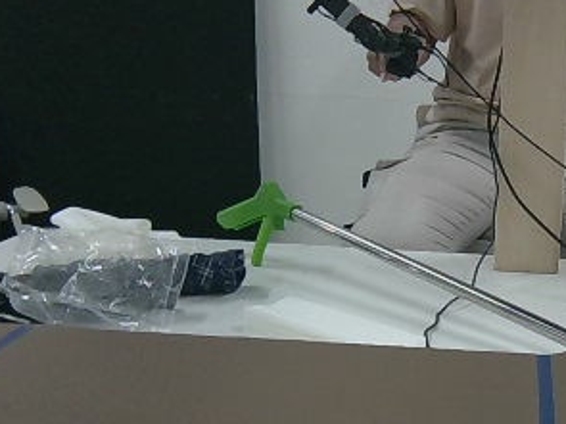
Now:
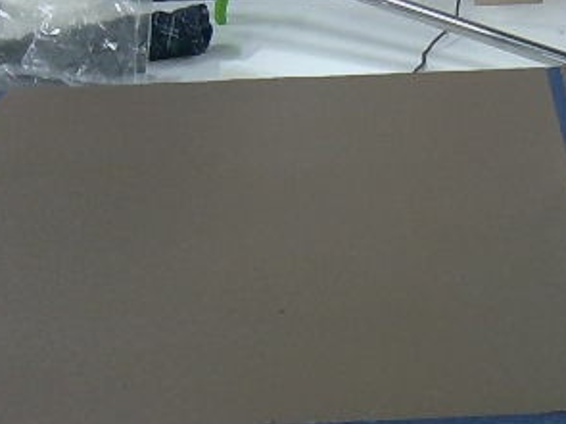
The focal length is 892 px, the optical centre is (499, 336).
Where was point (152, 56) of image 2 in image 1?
[184, 292]
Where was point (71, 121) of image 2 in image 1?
[85, 366]
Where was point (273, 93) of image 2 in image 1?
[278, 355]
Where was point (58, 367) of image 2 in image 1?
out of view
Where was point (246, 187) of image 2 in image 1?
out of view
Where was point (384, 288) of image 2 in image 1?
out of view
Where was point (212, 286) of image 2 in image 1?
out of view
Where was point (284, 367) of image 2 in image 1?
out of view
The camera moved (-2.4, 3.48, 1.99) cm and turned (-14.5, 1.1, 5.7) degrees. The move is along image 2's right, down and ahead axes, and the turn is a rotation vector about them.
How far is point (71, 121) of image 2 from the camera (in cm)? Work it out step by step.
In image 1: (85, 366)
Lens distortion: small
With the camera's turn undone = (85, 366) rotated by (14.5, -1.1, -5.7) degrees = (50, 180)
Disparity in y = 180 - 121 = 59 px
Pixels from centre = 180 - 336 = -156 px
Depth = (focal length * move down - pixels from centre * move ahead) / disparity = (892 * 3.48 - (-156) * 1.99) / 59 = (3104.16 - (-310.44)) / 59 = 3414.6 / 59 = 57.9 cm
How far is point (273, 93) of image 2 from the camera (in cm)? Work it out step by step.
In image 1: (278, 355)
Lens distortion: small
With the camera's turn undone = (278, 355) rotated by (14.5, -1.1, -5.7) degrees = (246, 149)
Disparity in y = 149 - 93 = 56 px
Pixels from centre = 149 - 336 = -187 px
Depth = (focal length * move down - pixels from centre * move ahead) / disparity = (892 * 3.48 - (-187) * 1.99) / 56 = (3104.16 - (-372.13)) / 56 = 3476.29 / 56 = 62.1 cm
